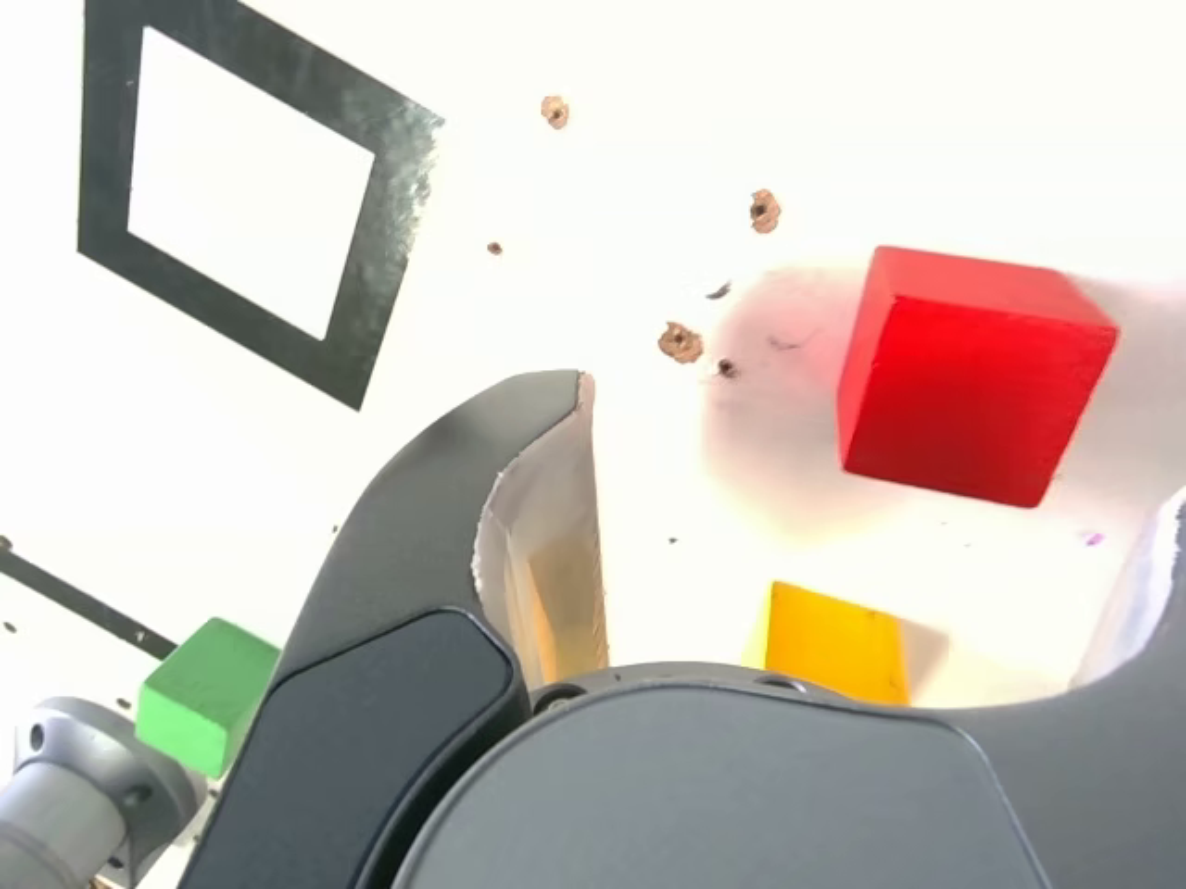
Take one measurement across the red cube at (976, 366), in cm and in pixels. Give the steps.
True size: about 5.3 cm
Endpoints: (951, 494), (998, 261)
Apparent size = sqrt((998 - 951)^2 + (494 - 261)^2) = 238 px
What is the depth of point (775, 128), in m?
0.163
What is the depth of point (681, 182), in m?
0.174
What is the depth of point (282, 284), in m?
0.218
